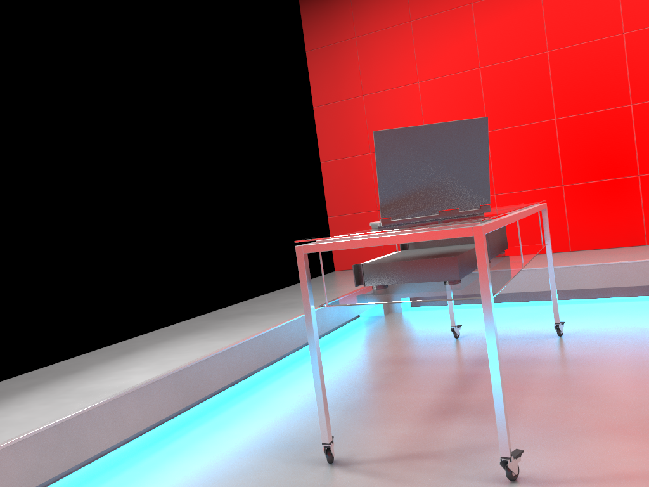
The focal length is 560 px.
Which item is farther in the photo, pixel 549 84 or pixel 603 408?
pixel 549 84

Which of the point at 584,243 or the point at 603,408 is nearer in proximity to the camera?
the point at 603,408

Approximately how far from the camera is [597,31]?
4006 mm

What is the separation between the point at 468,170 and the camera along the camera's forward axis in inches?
65.8

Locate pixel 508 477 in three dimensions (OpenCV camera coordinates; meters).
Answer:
(0.48, 0.61, 1.46)

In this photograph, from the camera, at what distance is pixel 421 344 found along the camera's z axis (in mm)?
3050

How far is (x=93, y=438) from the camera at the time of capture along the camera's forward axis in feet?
5.83

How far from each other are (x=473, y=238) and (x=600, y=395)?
0.72 meters

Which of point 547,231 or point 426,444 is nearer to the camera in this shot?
point 426,444

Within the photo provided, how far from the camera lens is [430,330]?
3361 mm

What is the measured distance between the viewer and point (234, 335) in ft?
8.80

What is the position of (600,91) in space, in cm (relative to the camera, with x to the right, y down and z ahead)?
(198, -109, 403)

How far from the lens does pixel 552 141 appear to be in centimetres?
421

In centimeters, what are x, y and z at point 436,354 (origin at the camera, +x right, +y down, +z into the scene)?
(56, 55, 280)

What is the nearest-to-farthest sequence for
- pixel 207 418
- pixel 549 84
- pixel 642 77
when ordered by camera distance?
1. pixel 207 418
2. pixel 642 77
3. pixel 549 84

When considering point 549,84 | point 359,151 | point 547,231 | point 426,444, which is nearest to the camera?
point 426,444

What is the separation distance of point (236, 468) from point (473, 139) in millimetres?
1247

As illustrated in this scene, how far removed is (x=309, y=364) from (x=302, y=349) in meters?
0.37

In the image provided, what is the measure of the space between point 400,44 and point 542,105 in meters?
1.26

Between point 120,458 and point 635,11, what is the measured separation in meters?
4.18

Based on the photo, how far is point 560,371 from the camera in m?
2.29

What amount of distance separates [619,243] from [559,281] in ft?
2.90

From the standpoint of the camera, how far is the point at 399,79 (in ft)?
15.4
